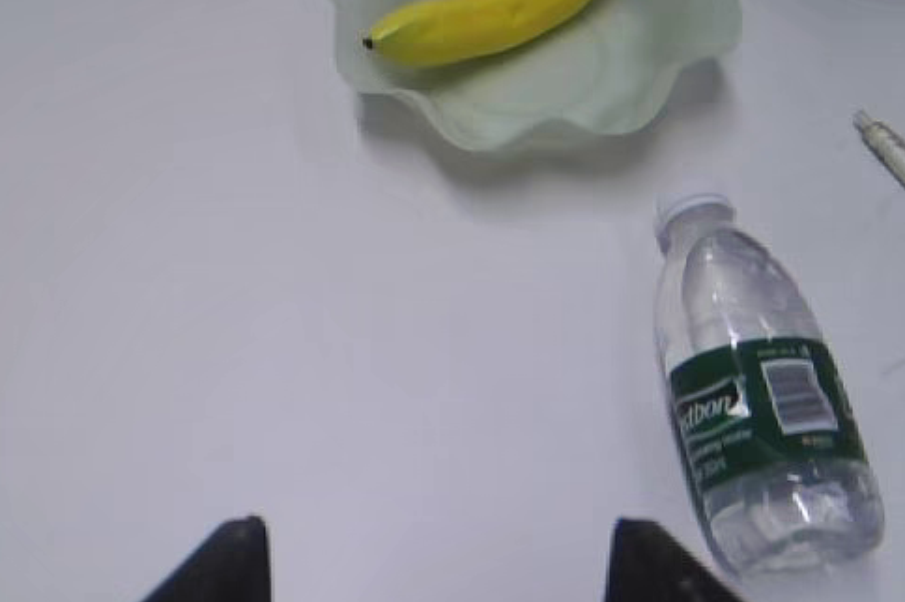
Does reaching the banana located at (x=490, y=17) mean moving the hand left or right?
right

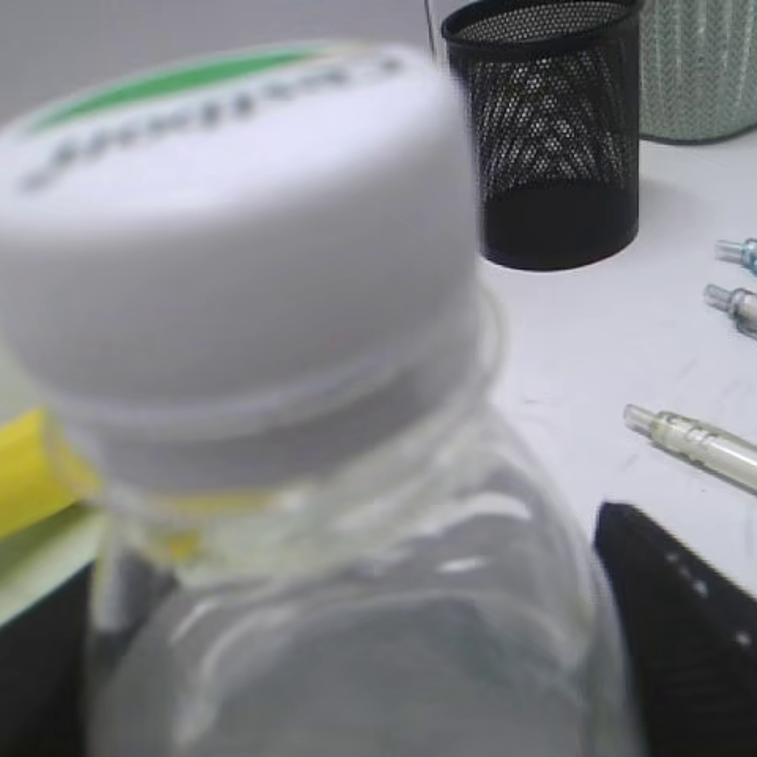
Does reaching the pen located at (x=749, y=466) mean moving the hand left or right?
right

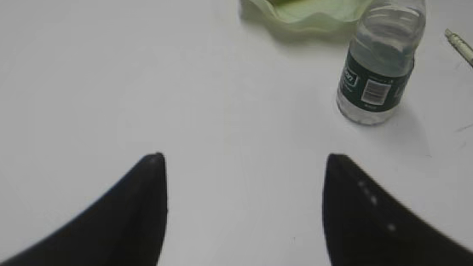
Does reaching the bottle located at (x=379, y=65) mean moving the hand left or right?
right

